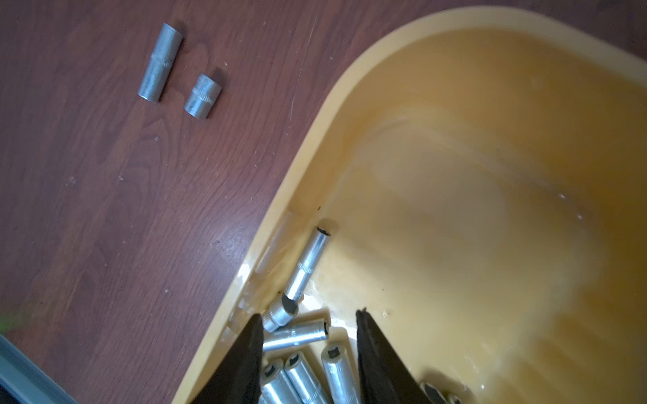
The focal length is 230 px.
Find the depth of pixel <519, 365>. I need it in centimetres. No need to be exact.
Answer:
13 centimetres
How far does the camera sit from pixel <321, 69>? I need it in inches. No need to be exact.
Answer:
5 inches
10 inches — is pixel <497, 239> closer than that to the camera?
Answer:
Yes
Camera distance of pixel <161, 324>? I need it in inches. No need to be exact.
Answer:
7 inches
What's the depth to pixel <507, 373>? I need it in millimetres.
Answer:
130 millimetres
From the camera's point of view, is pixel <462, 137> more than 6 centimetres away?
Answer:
Yes
